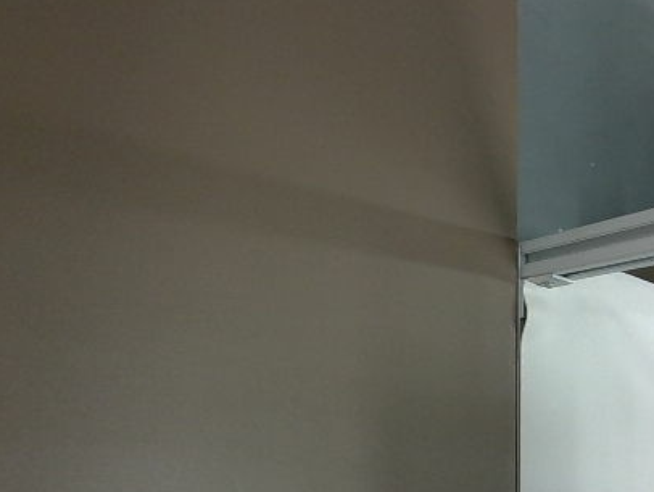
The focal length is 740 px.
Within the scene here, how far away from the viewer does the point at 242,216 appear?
422 millimetres

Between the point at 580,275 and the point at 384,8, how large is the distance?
23.6cm

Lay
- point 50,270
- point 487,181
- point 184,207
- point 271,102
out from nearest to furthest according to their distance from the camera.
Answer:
point 50,270 → point 184,207 → point 271,102 → point 487,181

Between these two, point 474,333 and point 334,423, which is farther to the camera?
point 474,333

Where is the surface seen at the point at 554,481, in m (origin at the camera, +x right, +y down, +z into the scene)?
(0.166, 0.172, 0.526)

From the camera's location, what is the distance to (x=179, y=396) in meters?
0.377

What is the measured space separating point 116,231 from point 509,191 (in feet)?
0.995

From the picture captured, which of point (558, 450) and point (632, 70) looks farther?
point (632, 70)

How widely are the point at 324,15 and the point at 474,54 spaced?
13.6 cm

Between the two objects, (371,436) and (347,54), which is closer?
(371,436)

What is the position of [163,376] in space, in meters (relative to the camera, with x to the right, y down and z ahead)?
(-0.081, 0.065, 0.374)

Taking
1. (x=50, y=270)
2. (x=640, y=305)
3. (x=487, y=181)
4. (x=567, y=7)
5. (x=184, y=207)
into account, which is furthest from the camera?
(x=567, y=7)

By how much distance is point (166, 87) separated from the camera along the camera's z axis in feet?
1.348

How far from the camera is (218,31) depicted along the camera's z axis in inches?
17.19

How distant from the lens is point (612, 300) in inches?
24.18

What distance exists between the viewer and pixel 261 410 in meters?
0.401

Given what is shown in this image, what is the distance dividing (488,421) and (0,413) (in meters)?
0.306

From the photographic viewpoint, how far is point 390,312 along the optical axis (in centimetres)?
46.9

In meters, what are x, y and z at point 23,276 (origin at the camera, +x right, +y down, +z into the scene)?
(-0.137, 0.014, 0.348)

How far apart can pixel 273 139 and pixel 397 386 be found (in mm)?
168

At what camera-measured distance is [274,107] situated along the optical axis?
0.449 m

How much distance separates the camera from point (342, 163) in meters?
0.471

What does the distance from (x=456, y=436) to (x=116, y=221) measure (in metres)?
0.253
